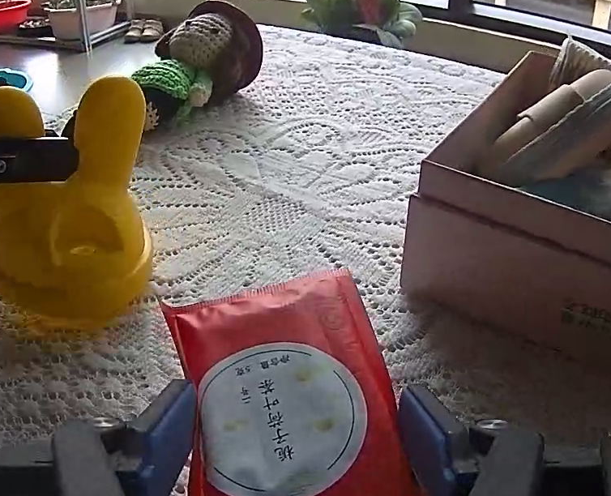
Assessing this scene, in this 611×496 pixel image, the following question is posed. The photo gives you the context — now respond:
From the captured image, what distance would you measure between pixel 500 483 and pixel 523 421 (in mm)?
153

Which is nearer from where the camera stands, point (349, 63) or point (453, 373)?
point (453, 373)

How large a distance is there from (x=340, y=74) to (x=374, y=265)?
0.264 meters

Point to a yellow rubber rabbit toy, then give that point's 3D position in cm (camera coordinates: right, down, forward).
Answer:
(70, 241), at (-9.9, -0.3, 24.1)

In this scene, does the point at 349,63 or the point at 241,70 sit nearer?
the point at 241,70

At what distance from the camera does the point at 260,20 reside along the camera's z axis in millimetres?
2195

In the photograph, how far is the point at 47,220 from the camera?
234 millimetres

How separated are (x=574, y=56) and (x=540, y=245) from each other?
0.594 feet

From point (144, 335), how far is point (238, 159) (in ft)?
0.530

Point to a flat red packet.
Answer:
(288, 395)

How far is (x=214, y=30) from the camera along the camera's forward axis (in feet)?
1.416

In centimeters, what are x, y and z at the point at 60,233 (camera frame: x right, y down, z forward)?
(-10.2, -0.6, 23.7)

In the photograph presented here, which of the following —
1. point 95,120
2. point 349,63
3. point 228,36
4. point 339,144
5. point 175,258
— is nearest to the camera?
point 95,120

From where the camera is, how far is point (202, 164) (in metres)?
0.380

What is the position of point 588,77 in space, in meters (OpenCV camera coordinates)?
(0.141, -0.085, 0.270)

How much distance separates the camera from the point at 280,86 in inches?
19.22

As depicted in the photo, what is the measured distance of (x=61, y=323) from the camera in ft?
0.857

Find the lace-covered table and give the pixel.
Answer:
[329, 160]

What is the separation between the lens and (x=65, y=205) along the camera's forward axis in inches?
9.26

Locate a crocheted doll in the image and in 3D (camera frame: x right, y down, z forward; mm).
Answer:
(199, 62), at (-78, -138, 432)

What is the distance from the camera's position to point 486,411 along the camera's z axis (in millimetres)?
225
